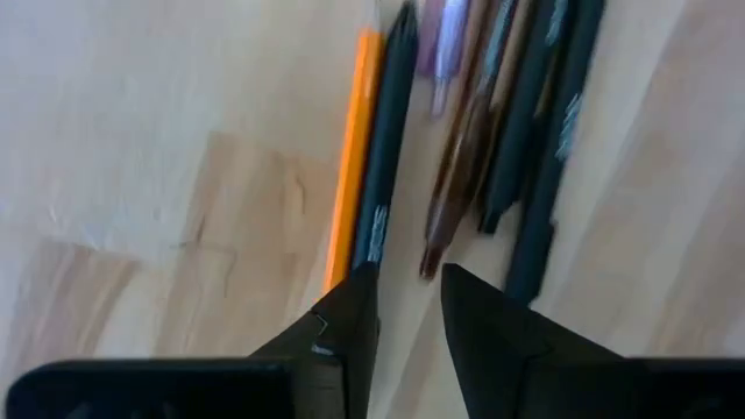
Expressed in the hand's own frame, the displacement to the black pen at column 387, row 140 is 0.7 cm to the left, 3.6 cm up and 2.6 cm forward.
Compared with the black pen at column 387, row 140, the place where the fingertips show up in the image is lower.
